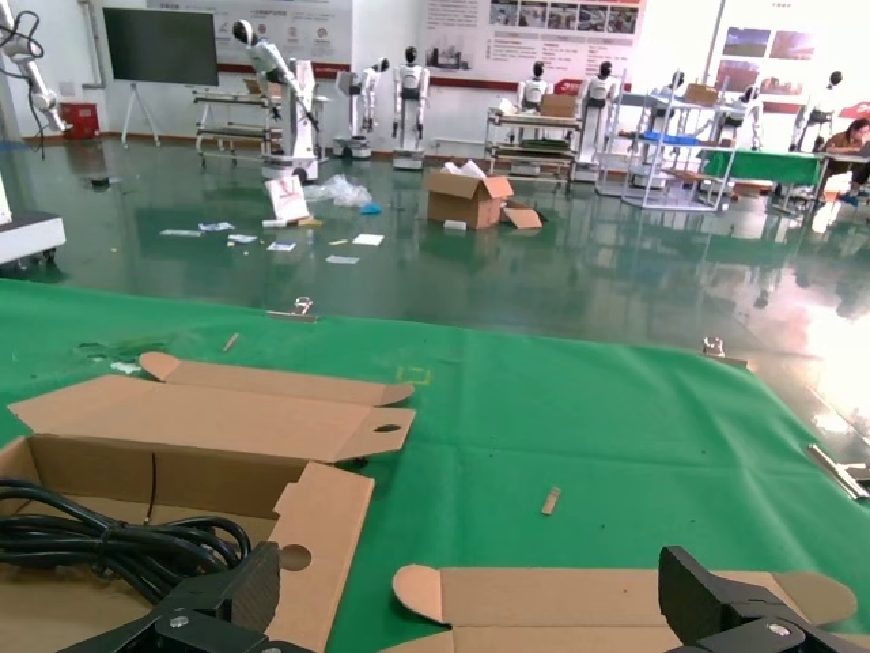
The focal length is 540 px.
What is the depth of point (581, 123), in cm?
539.1
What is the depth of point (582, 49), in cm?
542.6
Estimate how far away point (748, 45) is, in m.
5.08
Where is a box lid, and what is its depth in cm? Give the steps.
Location: (167, 367)
Opposite edges: (140, 364), (405, 398)
Span in the image = sqrt((405 - 140)^2 + (398 - 364)^2) = 267 px
Actual span: about 30.0 cm
Depth = focal length * actual span / span in the image = 540 * 30.0 / 267 = 60.7 cm
